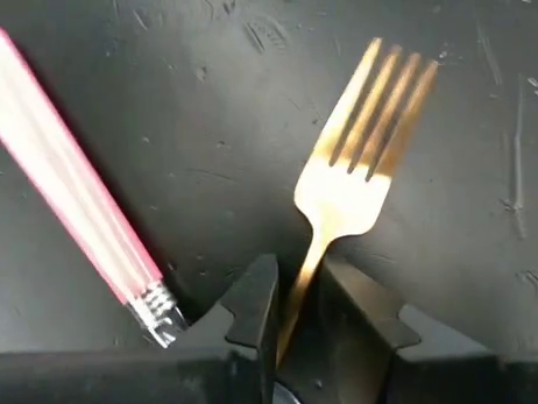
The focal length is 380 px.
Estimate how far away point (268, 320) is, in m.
0.072
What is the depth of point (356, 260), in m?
0.105
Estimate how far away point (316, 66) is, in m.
0.109
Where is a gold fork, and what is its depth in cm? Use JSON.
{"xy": [344, 184], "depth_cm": 10.5}
